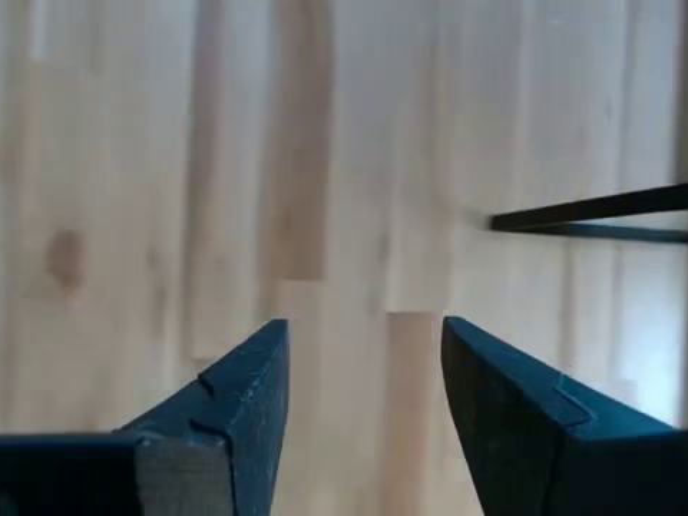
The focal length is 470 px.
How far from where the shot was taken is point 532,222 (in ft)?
1.044

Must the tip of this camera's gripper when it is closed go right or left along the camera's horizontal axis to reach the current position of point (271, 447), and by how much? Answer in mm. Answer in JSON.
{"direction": "left", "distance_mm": 19}

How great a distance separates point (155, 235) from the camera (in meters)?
0.271

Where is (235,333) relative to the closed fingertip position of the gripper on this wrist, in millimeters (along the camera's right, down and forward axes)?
(-73, 28, 176)

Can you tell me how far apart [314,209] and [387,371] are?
0.118 metres

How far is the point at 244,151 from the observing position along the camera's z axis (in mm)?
284

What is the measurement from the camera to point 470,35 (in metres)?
0.323

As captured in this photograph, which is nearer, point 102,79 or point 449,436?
point 102,79

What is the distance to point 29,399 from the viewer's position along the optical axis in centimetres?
25.5

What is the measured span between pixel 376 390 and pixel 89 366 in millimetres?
177

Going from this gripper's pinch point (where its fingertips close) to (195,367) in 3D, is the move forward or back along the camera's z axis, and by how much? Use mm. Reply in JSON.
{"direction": "forward", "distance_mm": 170}

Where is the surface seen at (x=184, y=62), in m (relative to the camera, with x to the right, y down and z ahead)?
(-0.096, -0.117, 0.274)

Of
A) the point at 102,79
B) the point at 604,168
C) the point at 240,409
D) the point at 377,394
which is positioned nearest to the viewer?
the point at 240,409

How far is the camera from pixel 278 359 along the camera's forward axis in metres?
0.083

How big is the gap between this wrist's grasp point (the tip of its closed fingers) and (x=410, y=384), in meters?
0.221

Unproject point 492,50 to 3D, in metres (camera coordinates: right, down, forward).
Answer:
(0.103, -0.144, 0.328)

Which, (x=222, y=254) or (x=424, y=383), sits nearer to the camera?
(x=222, y=254)

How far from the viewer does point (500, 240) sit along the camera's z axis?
0.333 meters

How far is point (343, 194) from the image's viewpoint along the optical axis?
0.302m

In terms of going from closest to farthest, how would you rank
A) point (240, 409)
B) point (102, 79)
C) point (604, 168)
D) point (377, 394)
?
point (240, 409) → point (102, 79) → point (377, 394) → point (604, 168)

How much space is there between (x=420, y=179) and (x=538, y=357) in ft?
0.511

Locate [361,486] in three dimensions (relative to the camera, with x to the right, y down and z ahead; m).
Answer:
(0.012, 0.152, 0.309)

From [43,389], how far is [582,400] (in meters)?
0.284

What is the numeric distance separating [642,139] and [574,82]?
0.240ft

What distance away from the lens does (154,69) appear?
0.269 m

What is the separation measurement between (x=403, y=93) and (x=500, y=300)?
15.8 centimetres

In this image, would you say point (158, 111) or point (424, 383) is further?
point (424, 383)
